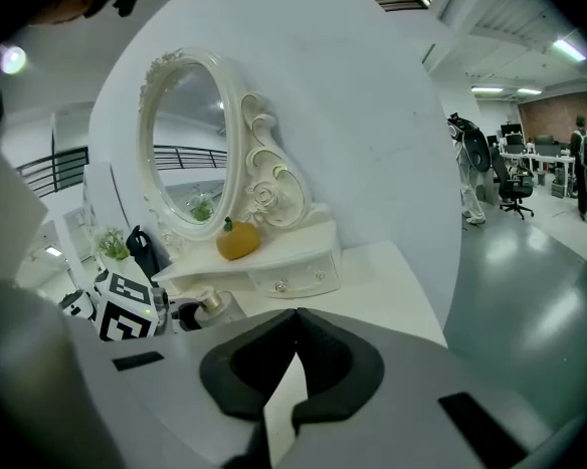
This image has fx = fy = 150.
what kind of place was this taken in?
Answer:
an open indoor office or lab space
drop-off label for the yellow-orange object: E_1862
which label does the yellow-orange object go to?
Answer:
It goes to E_1862.
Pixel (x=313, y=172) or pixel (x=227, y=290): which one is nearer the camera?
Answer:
Pixel (x=313, y=172).
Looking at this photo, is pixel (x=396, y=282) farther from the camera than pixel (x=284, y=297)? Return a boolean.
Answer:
False
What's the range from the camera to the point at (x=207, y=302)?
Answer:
19.0 cm.
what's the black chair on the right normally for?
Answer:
sitting at a desk
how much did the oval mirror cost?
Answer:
can't tell from the photo
